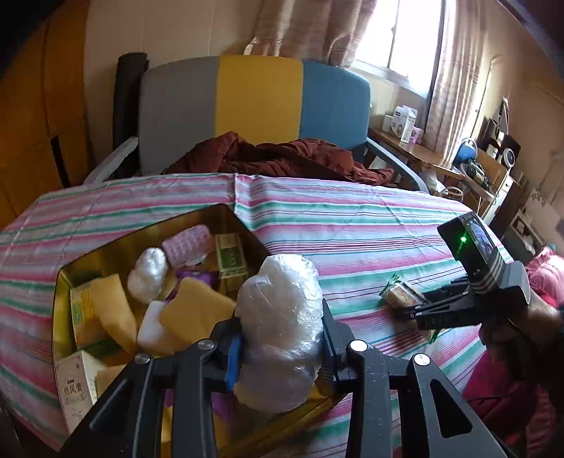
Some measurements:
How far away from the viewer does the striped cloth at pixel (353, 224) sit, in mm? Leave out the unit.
397
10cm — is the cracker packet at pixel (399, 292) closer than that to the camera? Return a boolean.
False
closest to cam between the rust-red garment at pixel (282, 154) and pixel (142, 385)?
pixel (142, 385)
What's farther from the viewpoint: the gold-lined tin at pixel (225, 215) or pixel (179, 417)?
gold-lined tin at pixel (225, 215)
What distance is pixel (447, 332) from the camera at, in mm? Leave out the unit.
237
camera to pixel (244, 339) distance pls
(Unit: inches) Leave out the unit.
3.5
